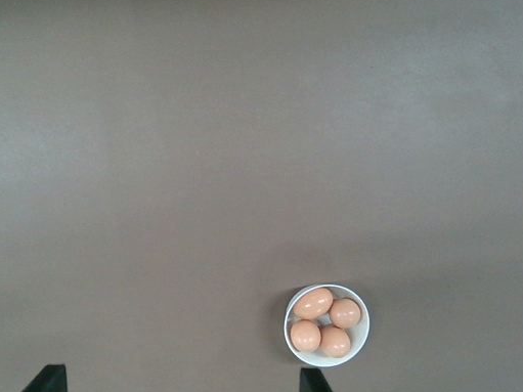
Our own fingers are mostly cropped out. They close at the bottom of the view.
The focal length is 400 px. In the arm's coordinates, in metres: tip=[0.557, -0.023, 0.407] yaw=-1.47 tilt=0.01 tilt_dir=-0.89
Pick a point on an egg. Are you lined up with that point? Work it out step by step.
Egg: pixel (314, 304)
Where the gripper would land: (200, 242)
Error right in the image: about 0.155 m
Error up in the image: about -0.084 m
Image right, in the arm's axes = (cos(yaw), sin(yaw)) = (cos(-1.47), sin(-1.47)) = (0.101, -0.995)
Image up, in the arm's axes = (-sin(yaw), cos(yaw)) = (0.995, 0.101)
Move = error right * image right + error up * image up = 0.155 * (0.101, -0.995) + (-0.084) * (0.995, 0.101) = (-0.068, -0.163) m
New position = tip + move = (0.557, -0.023) + (-0.068, -0.163) = (0.489, -0.186) m
Length of the move = sqrt((-0.068)^2 + (-0.163)^2) = 0.177 m
Lined up (within 0.02 m)? 0.177 >= 0.02, so no
